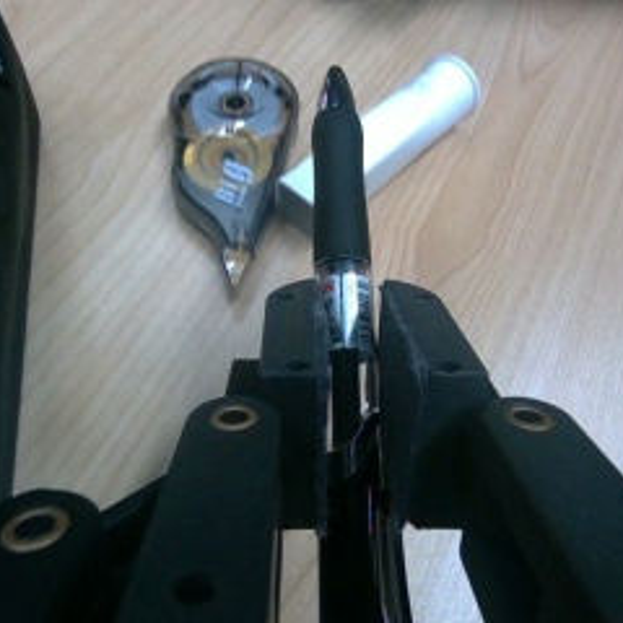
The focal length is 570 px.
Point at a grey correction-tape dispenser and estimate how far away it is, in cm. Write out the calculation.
Position in the image: (227, 149)
Opposite edges: (174, 156), (274, 185)
Size in pixels = √((274 − 174)² + (185 − 156)²) = 104 px
Physical size ≈ 3.7 cm
Depth = focal length × physical size ÷ size in pixels = 570 × 3.7 ÷ 104 = 20.3 cm
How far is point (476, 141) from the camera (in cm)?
22.7
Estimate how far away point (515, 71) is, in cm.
25.1
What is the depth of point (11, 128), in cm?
13.7
